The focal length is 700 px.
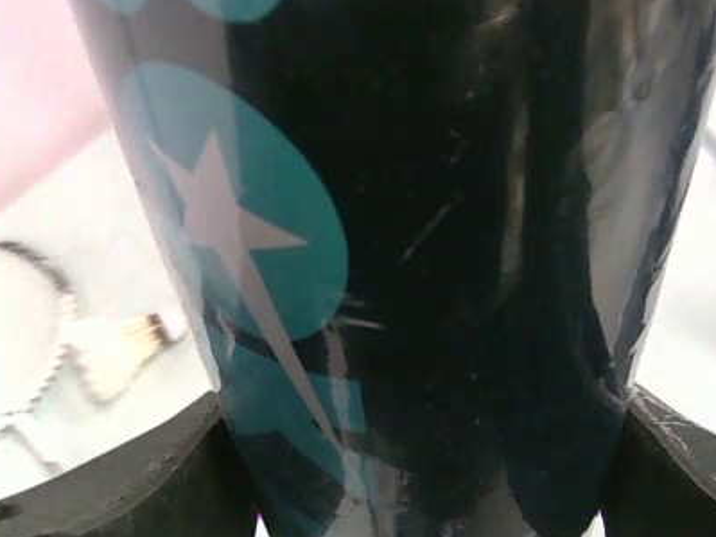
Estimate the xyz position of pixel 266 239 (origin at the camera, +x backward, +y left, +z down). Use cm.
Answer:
(-7.3, 0.9, -0.3)

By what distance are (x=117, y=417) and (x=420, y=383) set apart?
53.4 centimetres

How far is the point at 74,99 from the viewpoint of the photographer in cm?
73.0

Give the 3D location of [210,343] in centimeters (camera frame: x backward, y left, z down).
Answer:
(-9.4, 1.9, 1.0)

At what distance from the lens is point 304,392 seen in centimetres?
8.6

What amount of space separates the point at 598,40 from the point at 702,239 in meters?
0.507

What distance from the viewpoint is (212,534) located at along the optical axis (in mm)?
112

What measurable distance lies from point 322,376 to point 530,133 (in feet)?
0.124

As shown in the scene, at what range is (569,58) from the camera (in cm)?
5.9

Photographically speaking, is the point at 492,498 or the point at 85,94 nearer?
the point at 492,498

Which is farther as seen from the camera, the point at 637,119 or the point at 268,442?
the point at 268,442

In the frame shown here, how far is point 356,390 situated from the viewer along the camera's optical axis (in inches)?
3.27

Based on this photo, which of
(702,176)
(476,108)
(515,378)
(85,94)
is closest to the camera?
(476,108)

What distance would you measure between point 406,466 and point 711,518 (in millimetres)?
39

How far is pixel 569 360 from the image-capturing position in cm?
8.5

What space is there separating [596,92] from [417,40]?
0.70 inches

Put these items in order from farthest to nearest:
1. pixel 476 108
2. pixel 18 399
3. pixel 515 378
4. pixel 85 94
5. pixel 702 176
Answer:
1. pixel 85 94
2. pixel 18 399
3. pixel 702 176
4. pixel 515 378
5. pixel 476 108

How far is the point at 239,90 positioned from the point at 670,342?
0.471 m

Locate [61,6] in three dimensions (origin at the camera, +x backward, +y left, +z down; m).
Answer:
(-0.681, 0.266, -0.237)

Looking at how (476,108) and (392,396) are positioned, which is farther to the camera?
(392,396)

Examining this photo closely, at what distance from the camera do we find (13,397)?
1.987 ft

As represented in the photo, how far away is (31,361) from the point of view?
0.622m

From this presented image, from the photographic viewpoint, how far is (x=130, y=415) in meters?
0.565
